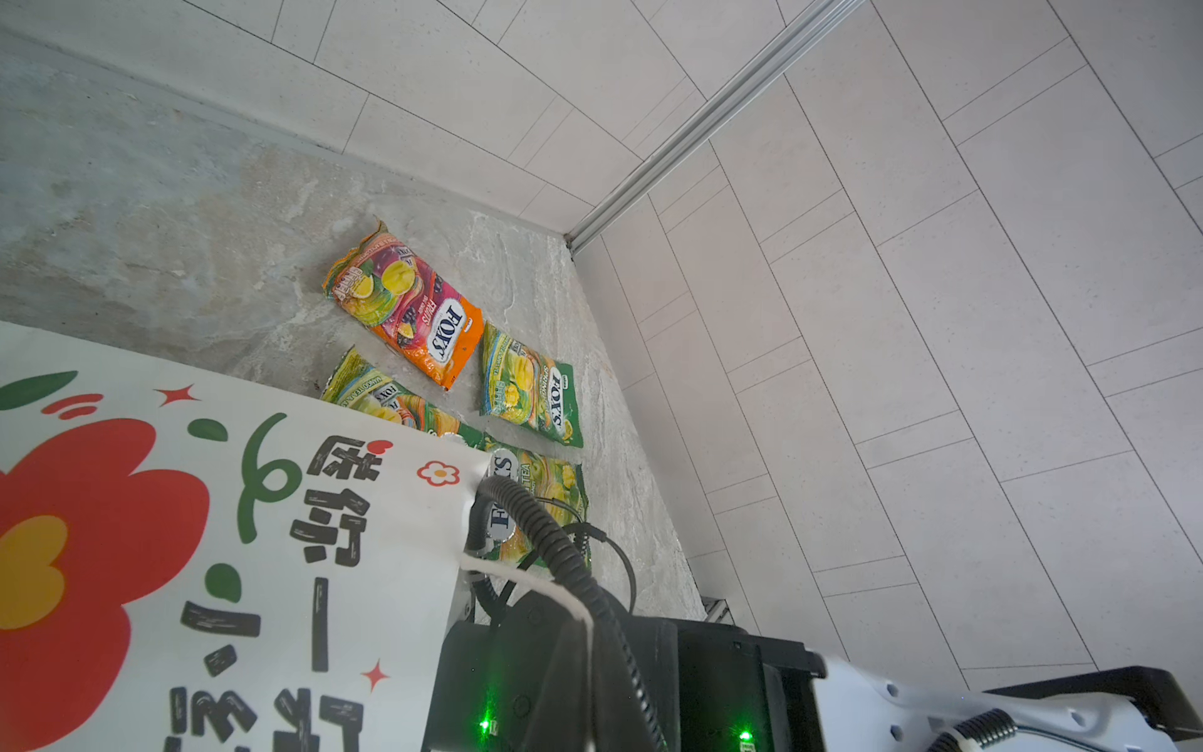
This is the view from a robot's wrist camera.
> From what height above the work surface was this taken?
39.7 cm
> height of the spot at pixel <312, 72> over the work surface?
6.0 cm
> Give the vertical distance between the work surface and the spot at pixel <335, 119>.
2.0 cm
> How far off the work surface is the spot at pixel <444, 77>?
12.6 cm
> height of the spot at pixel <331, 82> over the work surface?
5.9 cm
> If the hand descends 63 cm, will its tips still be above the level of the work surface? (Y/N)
N
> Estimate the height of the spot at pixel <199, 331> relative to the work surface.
0.0 cm
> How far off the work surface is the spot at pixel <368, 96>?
6.4 cm
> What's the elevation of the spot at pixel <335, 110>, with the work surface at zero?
3.1 cm
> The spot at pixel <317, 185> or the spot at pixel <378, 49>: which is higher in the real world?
The spot at pixel <378, 49>
